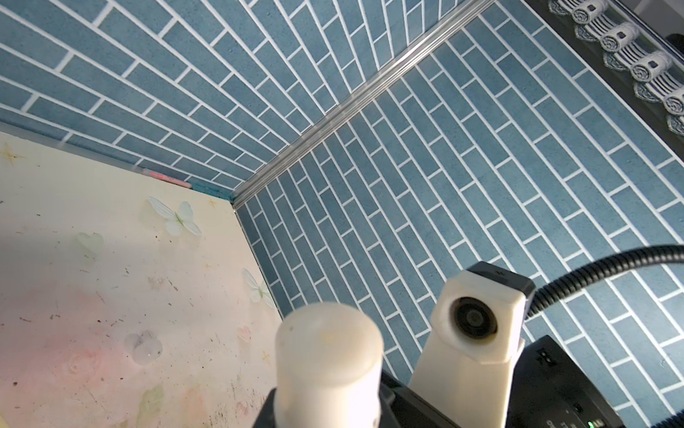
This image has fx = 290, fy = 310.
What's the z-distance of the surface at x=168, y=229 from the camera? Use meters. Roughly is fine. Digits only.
0.53
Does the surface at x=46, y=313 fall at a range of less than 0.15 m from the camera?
no
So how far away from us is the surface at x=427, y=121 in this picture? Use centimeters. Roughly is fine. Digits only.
73
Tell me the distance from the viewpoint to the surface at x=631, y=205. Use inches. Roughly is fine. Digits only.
23
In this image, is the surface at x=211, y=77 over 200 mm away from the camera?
yes
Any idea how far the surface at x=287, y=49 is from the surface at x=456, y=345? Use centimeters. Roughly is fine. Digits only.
55
